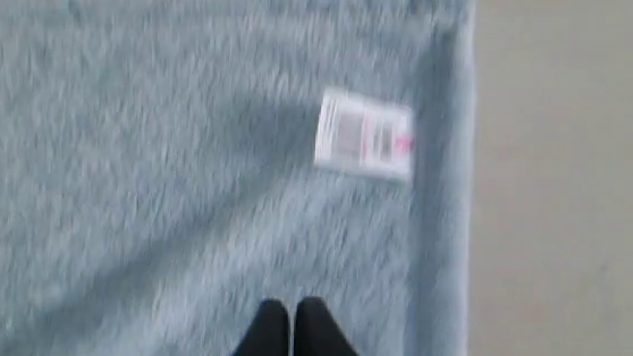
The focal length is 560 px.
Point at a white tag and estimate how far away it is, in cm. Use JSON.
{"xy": [363, 135], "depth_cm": 23.1}
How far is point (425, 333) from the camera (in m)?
0.22
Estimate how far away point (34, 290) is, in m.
0.24
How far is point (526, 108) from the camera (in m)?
0.23
